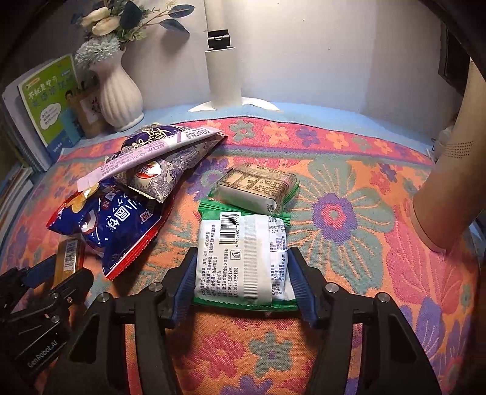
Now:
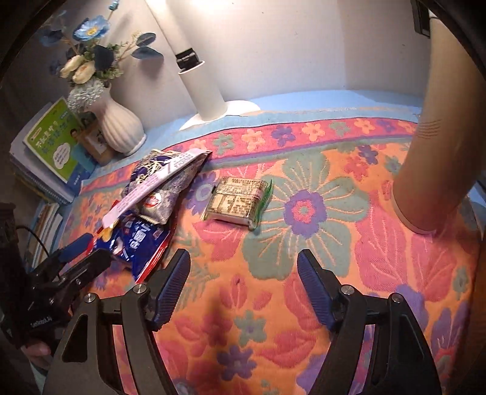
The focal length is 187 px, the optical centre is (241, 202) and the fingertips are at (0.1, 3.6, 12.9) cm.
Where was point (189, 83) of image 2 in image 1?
[213, 64]
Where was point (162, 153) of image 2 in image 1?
[167, 125]
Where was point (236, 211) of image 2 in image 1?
[259, 190]
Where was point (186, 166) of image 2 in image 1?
[198, 141]
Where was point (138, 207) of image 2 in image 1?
[127, 177]
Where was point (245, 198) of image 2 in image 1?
[271, 181]
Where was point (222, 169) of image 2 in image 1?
[237, 157]
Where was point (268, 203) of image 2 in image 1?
[294, 202]
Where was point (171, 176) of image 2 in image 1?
[179, 148]
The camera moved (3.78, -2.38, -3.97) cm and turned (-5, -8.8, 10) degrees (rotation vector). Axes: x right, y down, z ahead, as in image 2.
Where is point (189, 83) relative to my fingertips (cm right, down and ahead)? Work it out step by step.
Same point in image 1: (213, 64)
Lens distortion: too large to triangulate
Depth: about 24.1 cm
Right of the camera: about -8.1 cm
Down from the camera: about -18.7 cm
Offset = (right, down, depth) - fingertips = (-8.1, -18.7, 24.1) - (0.1, 3.6, 12.9) = (-8.2, -22.3, 11.2) cm
Between the fingers? no
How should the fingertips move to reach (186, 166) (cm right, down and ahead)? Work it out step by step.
Same point in image 1: (198, 141)
Lens distortion: small
With the camera's turn undone = (198, 141) rotated by (5, 8.8, -10) degrees = (215, 130)
Disparity in y = 130 - 166 = -36 px
Pixels from centre = 130 - 202 = -72 px
Depth = (focal length * move down - pixels from centre * move ahead) / disparity = (187 * (-2.38) - (-72) * (-3.97)) / (-36) = (-445.06 - 285.84) / (-36) = -730.9 / (-36) = 20.3 cm
Right of the camera: about -6.3 cm
Down from the camera: about -4.1 cm
Offset = (right, down, depth) - fingertips = (-6.3, -4.1, 20.3) - (0.1, 3.6, 12.9) = (-6.4, -7.7, 7.4) cm
Between the fingers? no
